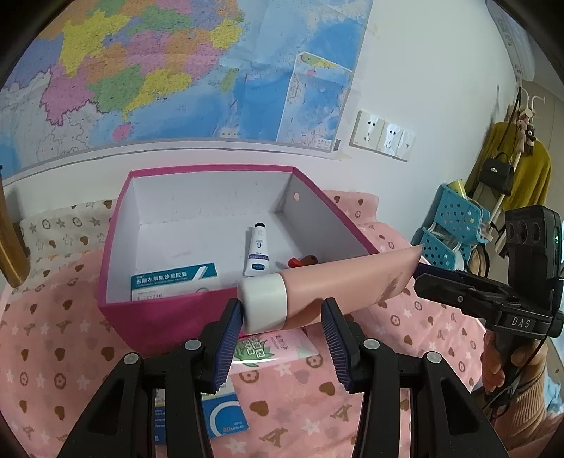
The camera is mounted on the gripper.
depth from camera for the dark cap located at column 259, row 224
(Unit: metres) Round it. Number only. 0.36
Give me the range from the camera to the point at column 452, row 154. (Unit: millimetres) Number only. 606
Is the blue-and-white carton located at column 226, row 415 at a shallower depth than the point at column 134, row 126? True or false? True
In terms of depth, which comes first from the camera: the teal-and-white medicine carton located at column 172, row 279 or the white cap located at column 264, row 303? white cap
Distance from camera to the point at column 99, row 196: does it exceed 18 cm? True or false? True
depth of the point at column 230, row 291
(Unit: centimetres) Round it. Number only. 16
